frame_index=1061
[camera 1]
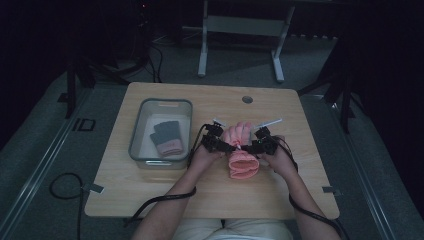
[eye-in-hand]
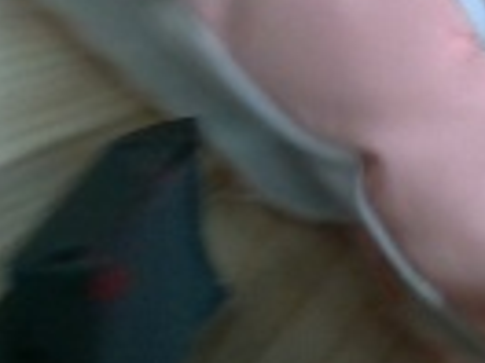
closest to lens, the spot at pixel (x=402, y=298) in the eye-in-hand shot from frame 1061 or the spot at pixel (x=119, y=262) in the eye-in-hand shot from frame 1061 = spot at pixel (x=119, y=262) in the eye-in-hand shot from frame 1061
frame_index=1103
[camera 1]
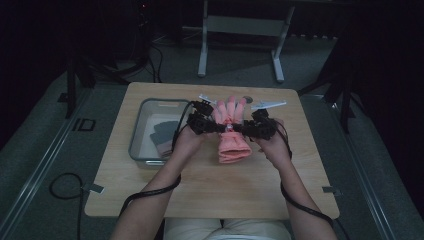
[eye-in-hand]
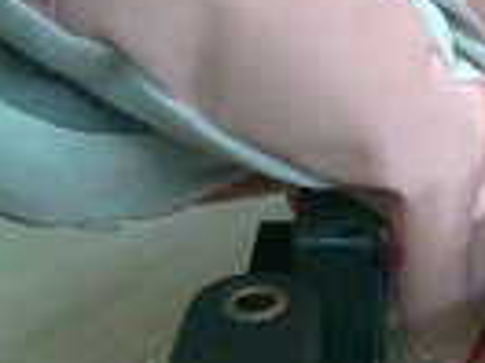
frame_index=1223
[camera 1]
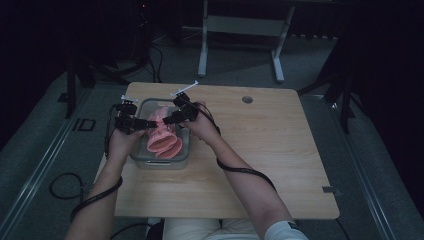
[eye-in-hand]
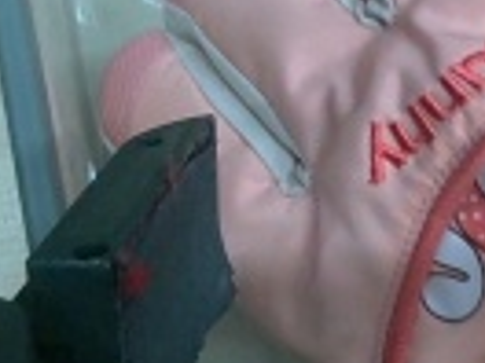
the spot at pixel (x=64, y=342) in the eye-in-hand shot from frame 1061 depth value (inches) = 3
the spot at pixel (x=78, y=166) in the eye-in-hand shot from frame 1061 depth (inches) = 4
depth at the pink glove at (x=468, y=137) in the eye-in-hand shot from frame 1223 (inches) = 4
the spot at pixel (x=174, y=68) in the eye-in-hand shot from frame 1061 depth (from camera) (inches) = 4
